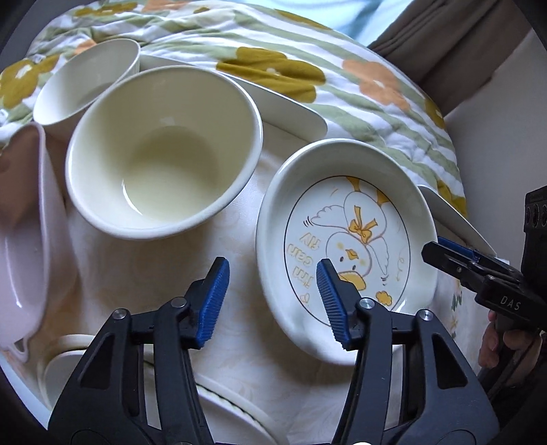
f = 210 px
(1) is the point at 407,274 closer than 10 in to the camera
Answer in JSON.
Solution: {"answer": true}
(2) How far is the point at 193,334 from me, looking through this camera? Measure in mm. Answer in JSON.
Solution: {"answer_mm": 62}
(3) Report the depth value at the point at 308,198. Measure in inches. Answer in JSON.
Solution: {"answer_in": 6.3}
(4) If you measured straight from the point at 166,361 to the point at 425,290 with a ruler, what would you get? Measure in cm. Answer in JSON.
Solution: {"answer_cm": 19.9}
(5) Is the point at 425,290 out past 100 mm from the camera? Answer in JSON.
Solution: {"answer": true}
